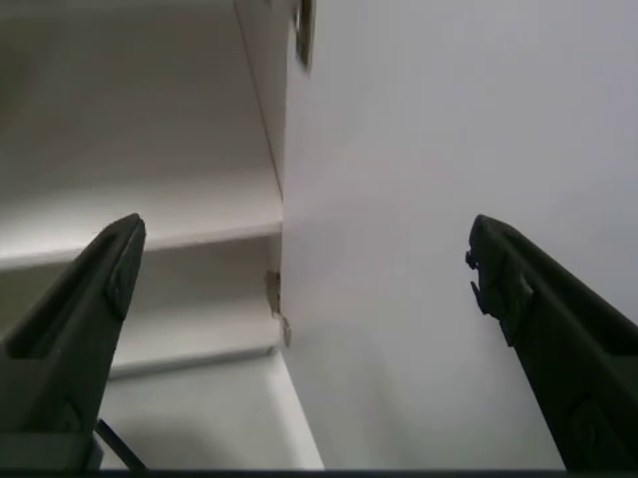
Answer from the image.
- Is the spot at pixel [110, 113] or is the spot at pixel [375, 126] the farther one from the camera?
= spot at pixel [110, 113]
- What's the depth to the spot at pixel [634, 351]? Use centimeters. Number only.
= 8.1
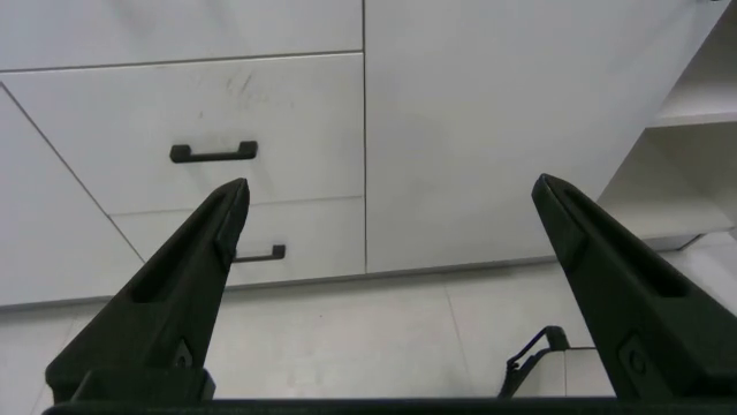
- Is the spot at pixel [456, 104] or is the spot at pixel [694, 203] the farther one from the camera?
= spot at pixel [694, 203]
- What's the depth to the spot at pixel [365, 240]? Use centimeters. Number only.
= 63.0
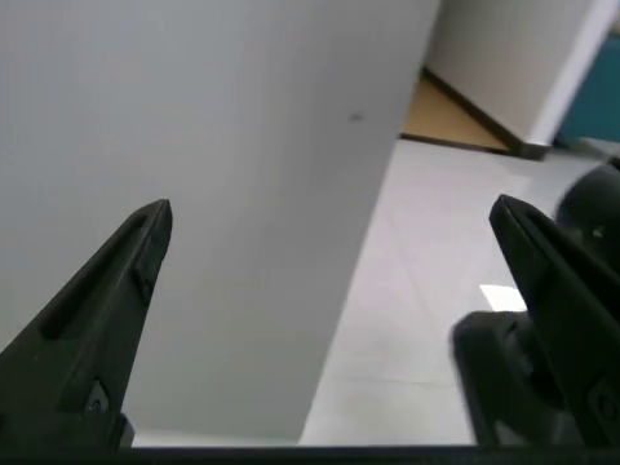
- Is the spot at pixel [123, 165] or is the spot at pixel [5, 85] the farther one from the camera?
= spot at pixel [123, 165]
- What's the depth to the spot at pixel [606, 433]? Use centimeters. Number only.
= 8.3
